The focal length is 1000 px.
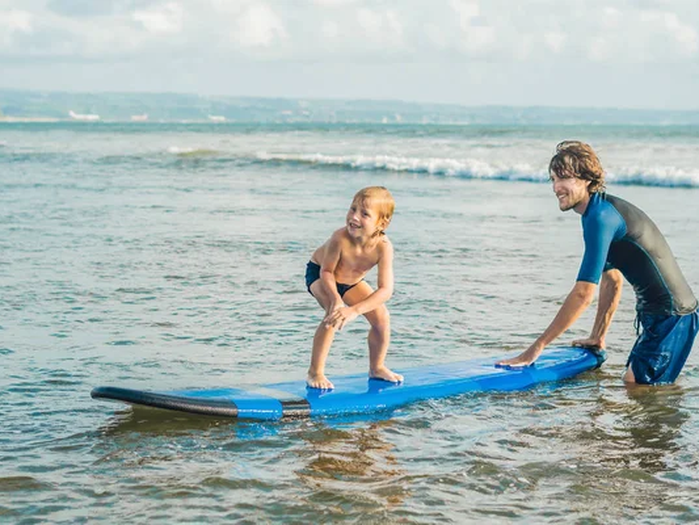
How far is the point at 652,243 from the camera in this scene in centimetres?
603

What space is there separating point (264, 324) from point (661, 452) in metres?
3.71

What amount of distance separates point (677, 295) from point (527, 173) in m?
21.6

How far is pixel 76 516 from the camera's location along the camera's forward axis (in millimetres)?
3973

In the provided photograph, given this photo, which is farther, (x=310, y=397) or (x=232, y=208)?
(x=232, y=208)

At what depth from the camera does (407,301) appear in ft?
29.3

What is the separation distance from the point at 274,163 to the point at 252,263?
22974 mm

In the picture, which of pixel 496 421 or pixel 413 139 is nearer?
pixel 496 421

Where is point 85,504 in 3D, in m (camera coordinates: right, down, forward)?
(-1.08, 1.00, 4.10)

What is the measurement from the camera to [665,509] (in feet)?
13.7

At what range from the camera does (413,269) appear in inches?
421

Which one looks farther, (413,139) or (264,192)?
(413,139)

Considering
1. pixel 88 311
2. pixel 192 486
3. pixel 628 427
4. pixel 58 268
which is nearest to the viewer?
pixel 192 486

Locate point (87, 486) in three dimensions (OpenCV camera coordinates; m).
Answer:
(-1.14, 0.97, 4.32)

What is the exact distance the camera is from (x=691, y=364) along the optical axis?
265 inches

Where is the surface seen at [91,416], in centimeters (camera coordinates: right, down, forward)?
(-140, 84, 541)

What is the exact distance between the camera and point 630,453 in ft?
16.2

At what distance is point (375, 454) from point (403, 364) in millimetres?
1937

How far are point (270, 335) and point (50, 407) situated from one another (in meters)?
2.30

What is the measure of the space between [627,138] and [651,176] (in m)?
30.3

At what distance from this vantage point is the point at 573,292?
5831 millimetres

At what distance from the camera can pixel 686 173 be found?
24.7 m

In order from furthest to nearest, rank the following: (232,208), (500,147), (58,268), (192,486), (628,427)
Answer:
(500,147) > (232,208) > (58,268) > (628,427) > (192,486)
